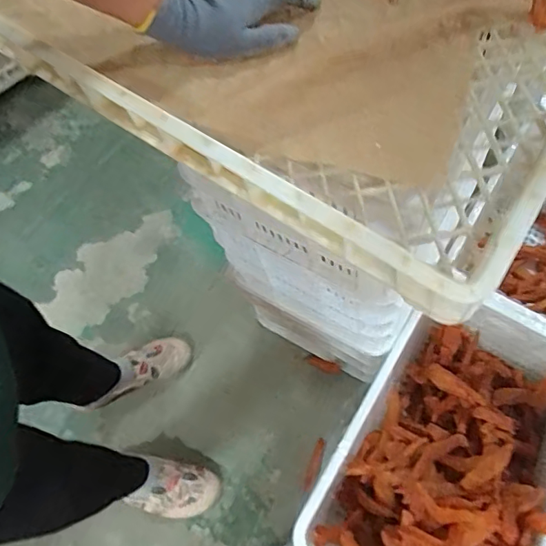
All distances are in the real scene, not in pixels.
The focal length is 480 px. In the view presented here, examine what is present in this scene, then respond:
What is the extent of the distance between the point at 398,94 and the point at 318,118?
8.8cm

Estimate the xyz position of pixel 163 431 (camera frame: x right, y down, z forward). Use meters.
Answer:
(-0.219, 0.333, 1.170)

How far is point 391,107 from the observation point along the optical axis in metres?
0.438

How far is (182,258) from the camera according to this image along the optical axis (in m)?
1.335

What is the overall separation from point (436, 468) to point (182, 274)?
2.512ft

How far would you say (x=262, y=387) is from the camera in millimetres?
1183

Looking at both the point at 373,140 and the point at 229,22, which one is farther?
the point at 229,22

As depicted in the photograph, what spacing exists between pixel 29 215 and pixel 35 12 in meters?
1.028

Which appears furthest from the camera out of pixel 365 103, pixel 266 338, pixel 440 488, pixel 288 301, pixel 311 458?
pixel 266 338

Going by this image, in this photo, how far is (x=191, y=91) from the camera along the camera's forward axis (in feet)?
1.560

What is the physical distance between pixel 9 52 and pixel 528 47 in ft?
1.741

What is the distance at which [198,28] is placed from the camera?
482 mm

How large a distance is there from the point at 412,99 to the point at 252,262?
1.580 ft

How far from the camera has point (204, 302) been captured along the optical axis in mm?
1281

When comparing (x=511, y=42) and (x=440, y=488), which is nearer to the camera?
(x=511, y=42)

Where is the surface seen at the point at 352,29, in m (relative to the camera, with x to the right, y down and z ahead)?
(0.087, -0.271, 0.498)

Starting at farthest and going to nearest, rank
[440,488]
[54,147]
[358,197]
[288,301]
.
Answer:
[54,147] > [288,301] > [440,488] > [358,197]

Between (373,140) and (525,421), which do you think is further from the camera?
(525,421)

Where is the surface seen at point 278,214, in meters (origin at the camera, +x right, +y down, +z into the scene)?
(0.007, -0.050, 0.410)

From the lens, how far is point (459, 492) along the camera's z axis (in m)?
0.779

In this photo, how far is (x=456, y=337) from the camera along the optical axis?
992mm

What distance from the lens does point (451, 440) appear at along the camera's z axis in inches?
35.92

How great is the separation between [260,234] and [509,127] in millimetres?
396
